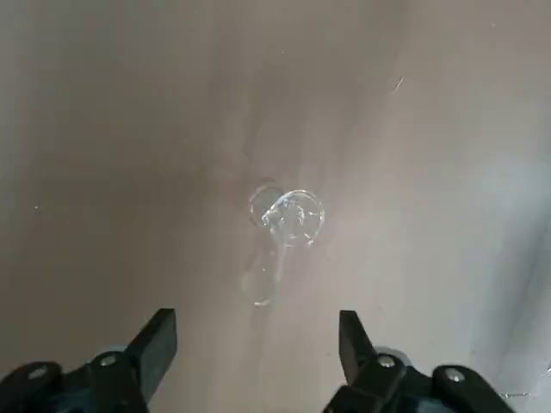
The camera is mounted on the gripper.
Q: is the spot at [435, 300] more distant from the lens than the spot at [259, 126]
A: yes
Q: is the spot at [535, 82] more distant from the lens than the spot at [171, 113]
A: yes
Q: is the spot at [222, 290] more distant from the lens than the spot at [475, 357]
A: no
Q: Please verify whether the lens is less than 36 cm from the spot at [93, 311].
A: yes
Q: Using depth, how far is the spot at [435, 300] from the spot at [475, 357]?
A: 15.6 cm
